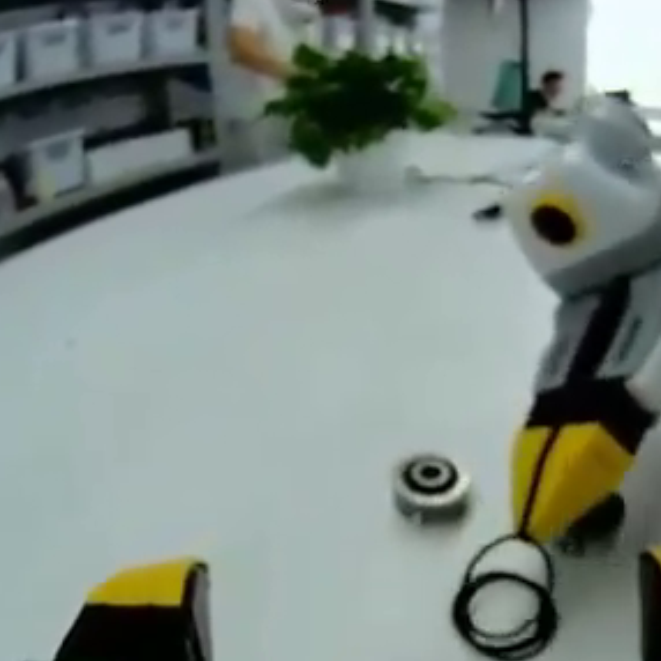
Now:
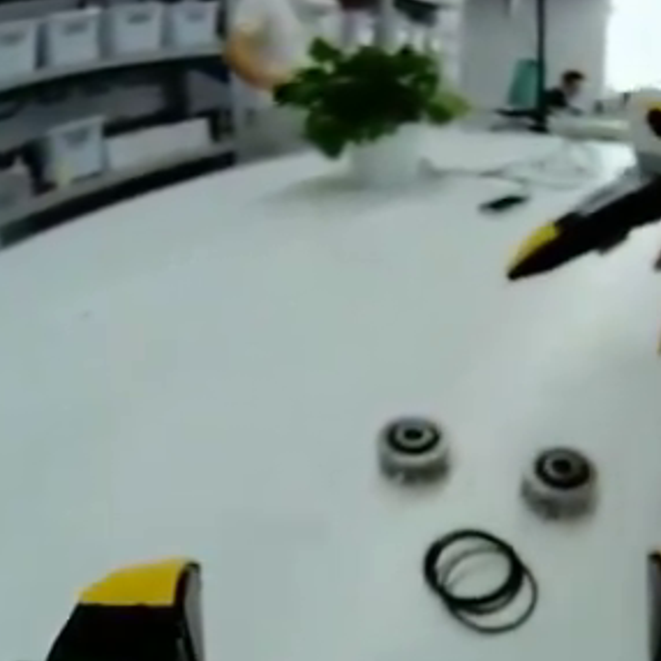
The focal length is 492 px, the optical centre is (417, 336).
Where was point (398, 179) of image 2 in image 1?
[386, 187]
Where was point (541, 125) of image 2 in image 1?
[526, 127]
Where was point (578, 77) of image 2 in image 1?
[559, 77]
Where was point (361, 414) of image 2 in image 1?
[366, 446]
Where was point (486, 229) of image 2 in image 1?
[479, 240]
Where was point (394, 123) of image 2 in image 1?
[381, 130]
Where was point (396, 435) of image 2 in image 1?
[411, 474]
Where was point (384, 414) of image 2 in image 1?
[396, 451]
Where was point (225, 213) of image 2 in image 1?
[211, 228]
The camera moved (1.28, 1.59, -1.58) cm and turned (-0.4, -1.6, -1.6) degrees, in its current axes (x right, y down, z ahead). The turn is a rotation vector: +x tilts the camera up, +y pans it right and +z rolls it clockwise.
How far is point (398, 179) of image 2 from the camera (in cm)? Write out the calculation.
Same point in image 1: (386, 187)
Lens distortion: small
With the camera's turn undone = (386, 187) rotated by (0.4, 1.6, 1.6) degrees = (404, 183)
Shift in x = 404 - 398 = 6 px, too small to triangulate
Estimated depth ≈ 94.1 cm
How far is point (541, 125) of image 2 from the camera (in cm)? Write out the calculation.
Same point in image 1: (526, 127)
Lens distortion: too large to triangulate
Estimated depth ≈ 208.3 cm
